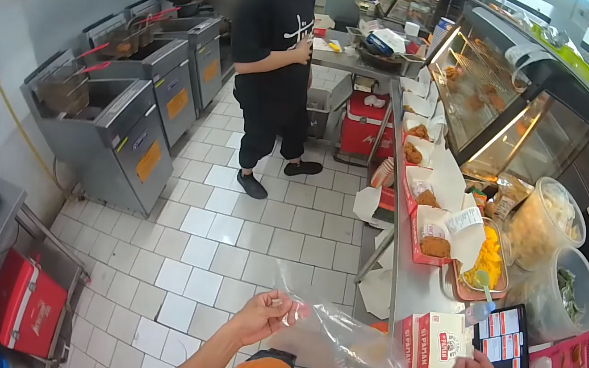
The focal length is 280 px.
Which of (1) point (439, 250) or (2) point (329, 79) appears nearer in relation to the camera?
(1) point (439, 250)

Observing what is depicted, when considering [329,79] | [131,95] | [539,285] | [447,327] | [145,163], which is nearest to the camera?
[447,327]

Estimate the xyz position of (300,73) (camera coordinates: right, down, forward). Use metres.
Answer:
(0.025, -0.551, 1.295)

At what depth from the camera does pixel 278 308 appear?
0.44 m

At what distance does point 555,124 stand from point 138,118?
189.4 centimetres

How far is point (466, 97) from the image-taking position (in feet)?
3.76

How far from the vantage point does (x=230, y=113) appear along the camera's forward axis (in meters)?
2.50

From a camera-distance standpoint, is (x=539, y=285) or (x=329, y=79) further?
(x=329, y=79)

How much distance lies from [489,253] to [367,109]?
1.30m

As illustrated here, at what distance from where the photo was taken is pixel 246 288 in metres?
1.49

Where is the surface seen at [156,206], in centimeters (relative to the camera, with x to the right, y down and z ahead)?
(-96.5, 14.3, 175.4)

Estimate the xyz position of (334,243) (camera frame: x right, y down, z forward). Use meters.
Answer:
(0.258, 0.378, 1.720)

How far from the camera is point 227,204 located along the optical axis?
1847 millimetres

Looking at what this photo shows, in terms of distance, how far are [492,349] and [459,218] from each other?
1.371 feet

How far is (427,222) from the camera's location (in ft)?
2.62

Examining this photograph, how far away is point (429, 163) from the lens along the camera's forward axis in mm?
1003

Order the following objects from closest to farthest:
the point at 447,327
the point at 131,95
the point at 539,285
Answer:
the point at 447,327 → the point at 539,285 → the point at 131,95

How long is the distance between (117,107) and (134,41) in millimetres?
836

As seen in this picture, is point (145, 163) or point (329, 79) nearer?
point (145, 163)

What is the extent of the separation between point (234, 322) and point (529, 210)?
97.9cm

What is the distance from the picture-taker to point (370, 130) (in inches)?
71.87

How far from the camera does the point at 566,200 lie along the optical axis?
1.989ft

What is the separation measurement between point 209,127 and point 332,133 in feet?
3.56
